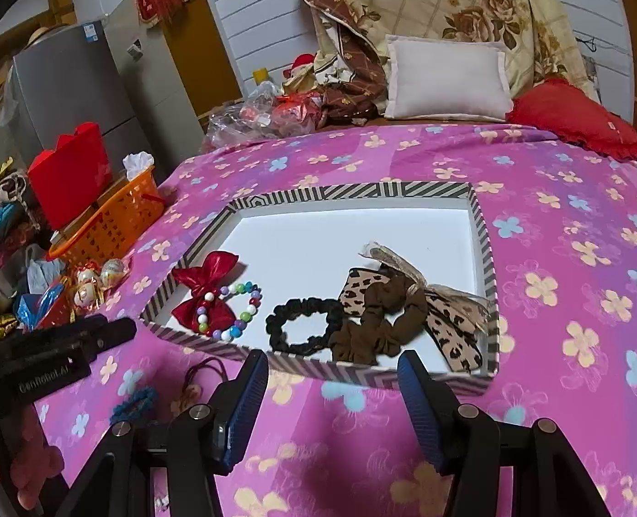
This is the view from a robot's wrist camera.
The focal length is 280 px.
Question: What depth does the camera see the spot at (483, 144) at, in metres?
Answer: 0.419 m.

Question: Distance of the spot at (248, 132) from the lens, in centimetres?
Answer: 89.4 cm.

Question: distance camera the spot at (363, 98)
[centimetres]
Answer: 77.3 cm.

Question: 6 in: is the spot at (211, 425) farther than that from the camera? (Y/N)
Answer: N.

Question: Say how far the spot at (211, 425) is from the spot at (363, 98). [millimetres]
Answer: 911 mm.

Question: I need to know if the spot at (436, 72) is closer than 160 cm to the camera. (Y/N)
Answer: Y.

